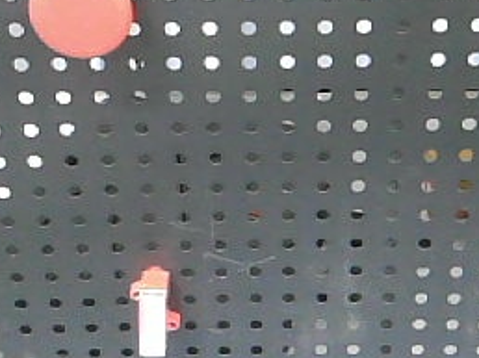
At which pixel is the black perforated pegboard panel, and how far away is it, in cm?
(227, 106), 39.2 cm
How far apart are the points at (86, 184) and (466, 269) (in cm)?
18.0
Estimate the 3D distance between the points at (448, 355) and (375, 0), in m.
0.19
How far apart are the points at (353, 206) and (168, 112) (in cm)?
9.5
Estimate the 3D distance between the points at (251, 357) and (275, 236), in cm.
7.3
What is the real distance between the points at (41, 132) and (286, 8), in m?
0.12
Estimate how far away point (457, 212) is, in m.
0.41
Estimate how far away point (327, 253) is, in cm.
42.7
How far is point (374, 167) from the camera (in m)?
0.41
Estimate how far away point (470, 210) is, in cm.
41.4
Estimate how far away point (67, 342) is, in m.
0.45
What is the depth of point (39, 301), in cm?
43.4
